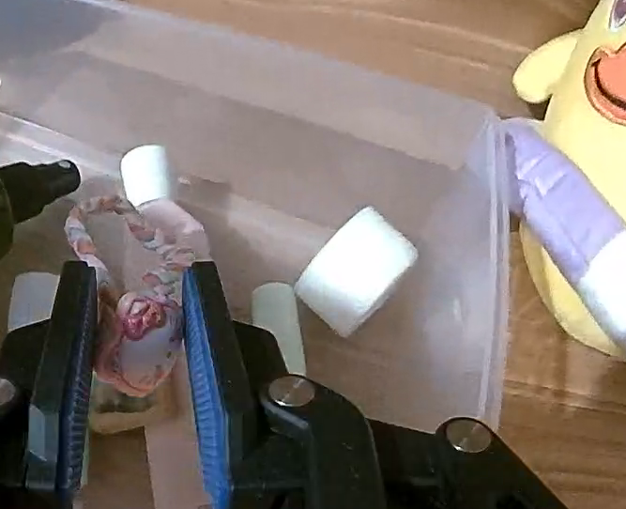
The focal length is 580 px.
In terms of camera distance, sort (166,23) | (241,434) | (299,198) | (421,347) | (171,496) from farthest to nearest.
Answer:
(299,198)
(421,347)
(166,23)
(171,496)
(241,434)

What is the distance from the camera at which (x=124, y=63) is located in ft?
0.648

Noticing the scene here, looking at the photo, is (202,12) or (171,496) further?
(202,12)

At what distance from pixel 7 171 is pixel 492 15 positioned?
0.238 metres

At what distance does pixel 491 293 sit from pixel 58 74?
18.0 cm

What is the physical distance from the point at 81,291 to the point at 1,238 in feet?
0.294

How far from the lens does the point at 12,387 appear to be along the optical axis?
0.075 meters

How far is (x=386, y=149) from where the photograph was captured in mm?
209

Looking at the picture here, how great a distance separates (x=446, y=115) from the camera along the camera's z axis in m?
0.192

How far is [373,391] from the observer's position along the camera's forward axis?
0.201m

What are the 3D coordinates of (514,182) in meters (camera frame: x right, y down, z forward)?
(0.069, -0.021, 0.187)

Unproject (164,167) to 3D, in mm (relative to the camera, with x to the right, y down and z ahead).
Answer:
(-54, -32, 206)

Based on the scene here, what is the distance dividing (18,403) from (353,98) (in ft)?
0.497

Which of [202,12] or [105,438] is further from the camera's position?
[202,12]

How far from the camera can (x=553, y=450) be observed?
0.669ft

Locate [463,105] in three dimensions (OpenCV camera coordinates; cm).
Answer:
(5.3, -4.7, 18.9)

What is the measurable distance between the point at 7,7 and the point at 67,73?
3.6 centimetres

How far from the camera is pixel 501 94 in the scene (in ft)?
0.988

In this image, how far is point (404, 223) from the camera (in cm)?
23.4

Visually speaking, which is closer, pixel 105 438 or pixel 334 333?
pixel 105 438

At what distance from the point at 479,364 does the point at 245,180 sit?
5.23 inches

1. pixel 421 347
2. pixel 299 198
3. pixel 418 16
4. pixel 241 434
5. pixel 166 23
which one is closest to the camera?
pixel 241 434

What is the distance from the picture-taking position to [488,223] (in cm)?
16.0
